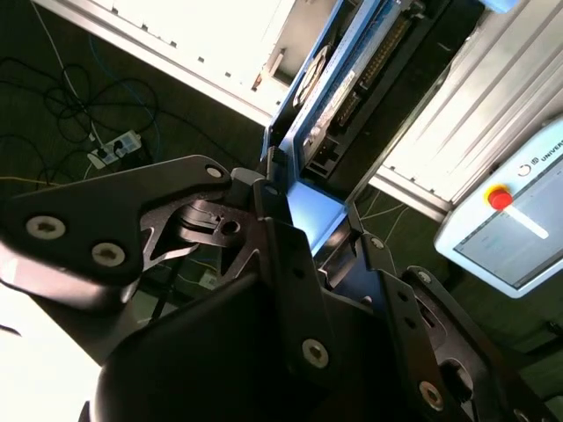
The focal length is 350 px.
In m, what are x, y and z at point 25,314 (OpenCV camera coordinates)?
(-0.047, 0.019, 0.063)

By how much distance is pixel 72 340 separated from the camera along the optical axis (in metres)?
0.06

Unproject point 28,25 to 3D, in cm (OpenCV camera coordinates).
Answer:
(-88.7, -65.0, 121.4)

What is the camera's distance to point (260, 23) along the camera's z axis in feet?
1.45

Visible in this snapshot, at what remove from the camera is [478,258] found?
57.6 cm

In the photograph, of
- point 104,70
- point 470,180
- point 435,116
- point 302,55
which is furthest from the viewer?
point 104,70

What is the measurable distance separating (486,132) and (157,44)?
18.77 inches

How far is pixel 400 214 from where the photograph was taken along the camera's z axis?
155.2cm

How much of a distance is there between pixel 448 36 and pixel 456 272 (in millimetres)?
1786

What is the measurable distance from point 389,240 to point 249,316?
1.65 metres

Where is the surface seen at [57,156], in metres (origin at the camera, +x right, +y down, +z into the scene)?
(-0.934, -0.220, 1.445)

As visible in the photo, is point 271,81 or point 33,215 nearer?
point 33,215

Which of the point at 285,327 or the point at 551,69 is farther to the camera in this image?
the point at 551,69

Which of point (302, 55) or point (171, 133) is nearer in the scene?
point (302, 55)

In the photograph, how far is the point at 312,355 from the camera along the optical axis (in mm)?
65

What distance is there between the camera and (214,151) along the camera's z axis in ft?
4.66

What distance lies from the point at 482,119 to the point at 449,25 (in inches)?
18.04

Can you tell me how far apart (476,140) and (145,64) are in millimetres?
1170

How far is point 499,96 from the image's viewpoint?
1.560 ft

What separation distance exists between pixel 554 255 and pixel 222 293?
2.212 ft

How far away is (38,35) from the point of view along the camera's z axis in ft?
4.04

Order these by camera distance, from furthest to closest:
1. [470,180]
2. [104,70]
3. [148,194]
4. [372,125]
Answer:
[104,70] → [470,180] → [372,125] → [148,194]

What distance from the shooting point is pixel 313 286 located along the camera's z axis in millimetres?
82
